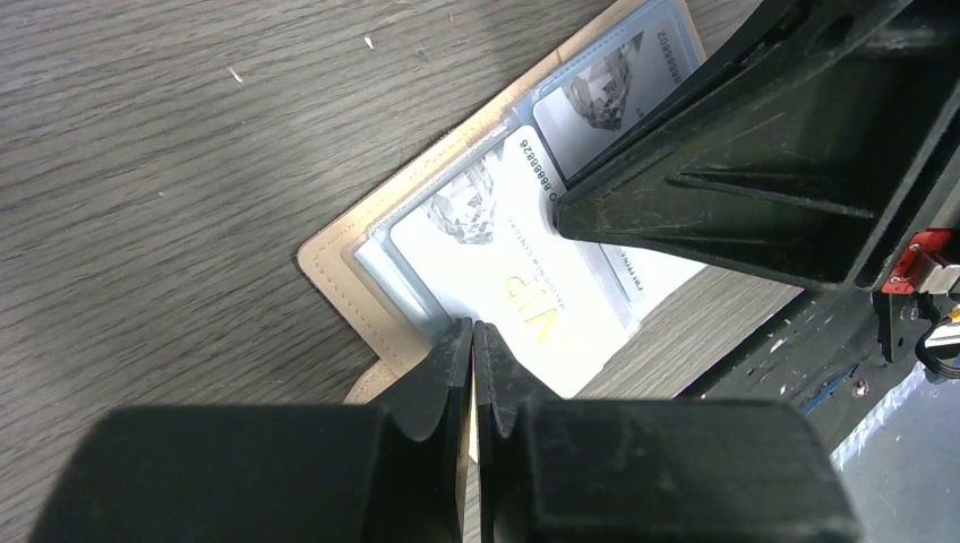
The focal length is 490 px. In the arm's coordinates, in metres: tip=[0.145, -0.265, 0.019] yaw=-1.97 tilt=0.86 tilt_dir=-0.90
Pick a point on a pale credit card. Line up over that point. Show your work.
Pale credit card: at (517, 277)
Going straight down, the gripper lands at: (469, 332)
Error right in the picture ≈ 0.018 m
Error up in the picture ≈ 0.015 m
Picture right, in the arm's axes = (cos(yaw), sin(yaw)) = (cos(-1.97), sin(-1.97)) = (-0.389, -0.921)
Picture up, in the arm's axes = (-sin(yaw), cos(yaw)) = (0.921, -0.389)
Move = error right × picture right + error up × picture up = 0.018 × (-0.389, -0.921) + 0.015 × (0.921, -0.389) = (0.007, -0.022) m
New position = tip + move = (0.145, -0.265) + (0.007, -0.022) = (0.152, -0.287) m
Length of the move = √(0.007² + (-0.022)²) = 0.023 m
Already lined up (within 0.02 m)? 0.023 ≥ 0.02, so no
